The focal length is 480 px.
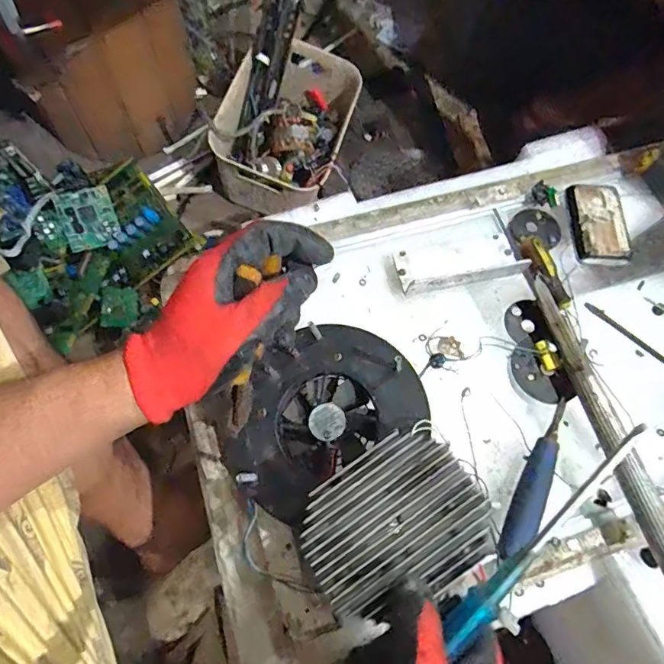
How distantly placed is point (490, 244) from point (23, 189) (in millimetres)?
763

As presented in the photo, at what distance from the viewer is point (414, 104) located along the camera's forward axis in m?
1.060

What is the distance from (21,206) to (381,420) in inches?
28.65

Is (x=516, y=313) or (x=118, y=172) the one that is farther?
(x=118, y=172)

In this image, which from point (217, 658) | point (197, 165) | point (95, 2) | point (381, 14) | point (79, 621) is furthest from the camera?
point (381, 14)

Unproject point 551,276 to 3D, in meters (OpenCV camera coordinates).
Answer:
(0.226, -0.057, 0.498)

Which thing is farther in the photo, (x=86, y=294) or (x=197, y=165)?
(x=197, y=165)

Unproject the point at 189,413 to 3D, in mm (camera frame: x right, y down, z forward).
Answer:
(-135, 77, 459)

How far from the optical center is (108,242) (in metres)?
0.801

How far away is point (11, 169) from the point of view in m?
0.845

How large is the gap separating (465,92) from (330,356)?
863mm

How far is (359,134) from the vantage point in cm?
96.7

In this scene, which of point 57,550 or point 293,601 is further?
point 293,601

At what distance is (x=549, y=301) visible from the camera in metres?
0.483

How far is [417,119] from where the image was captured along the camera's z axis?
106.2cm

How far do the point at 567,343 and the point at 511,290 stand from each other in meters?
0.082

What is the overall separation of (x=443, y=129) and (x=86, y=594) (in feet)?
3.363

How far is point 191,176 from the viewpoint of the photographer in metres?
0.909

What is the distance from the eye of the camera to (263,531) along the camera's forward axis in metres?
0.420

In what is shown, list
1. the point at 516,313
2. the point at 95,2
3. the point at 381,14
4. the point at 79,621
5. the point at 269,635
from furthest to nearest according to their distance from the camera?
the point at 381,14
the point at 95,2
the point at 516,313
the point at 269,635
the point at 79,621

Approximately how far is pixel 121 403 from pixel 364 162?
75.6cm

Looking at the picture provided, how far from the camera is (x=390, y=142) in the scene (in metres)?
0.934

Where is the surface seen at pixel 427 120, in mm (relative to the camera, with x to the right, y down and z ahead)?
(209, -462, 1056)
